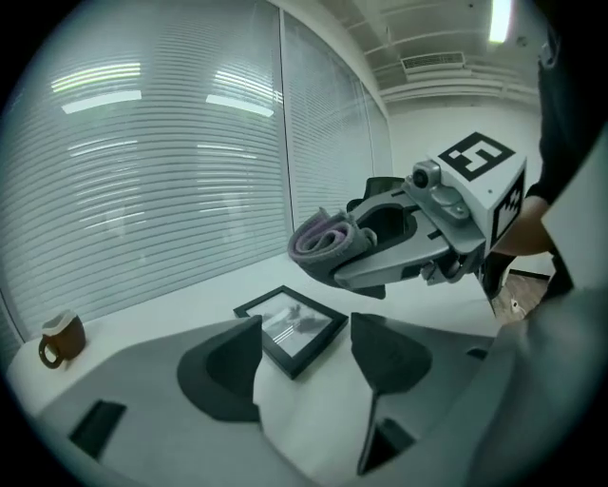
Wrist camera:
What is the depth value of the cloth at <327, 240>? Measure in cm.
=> 11
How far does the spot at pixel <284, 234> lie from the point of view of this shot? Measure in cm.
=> 59
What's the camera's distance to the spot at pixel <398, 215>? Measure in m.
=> 0.14
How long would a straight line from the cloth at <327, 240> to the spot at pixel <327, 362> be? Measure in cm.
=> 14
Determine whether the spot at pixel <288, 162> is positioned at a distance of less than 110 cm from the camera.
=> Yes
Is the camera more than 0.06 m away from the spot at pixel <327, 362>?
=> Yes
